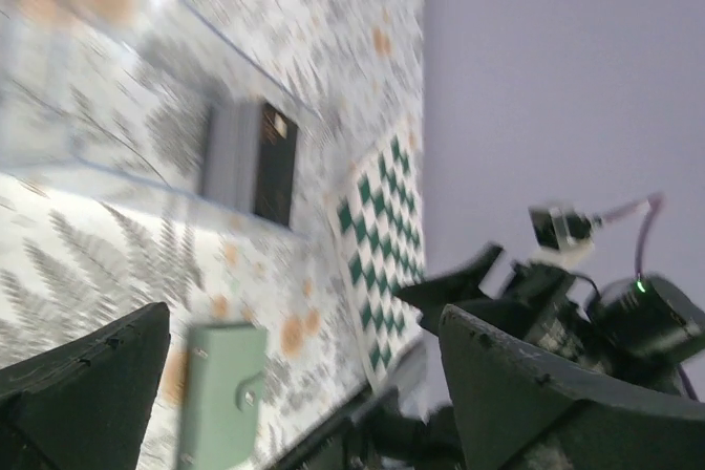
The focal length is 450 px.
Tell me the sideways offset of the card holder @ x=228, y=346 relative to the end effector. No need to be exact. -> 0.06 m to the left
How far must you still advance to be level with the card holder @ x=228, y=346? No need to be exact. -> 0.08 m
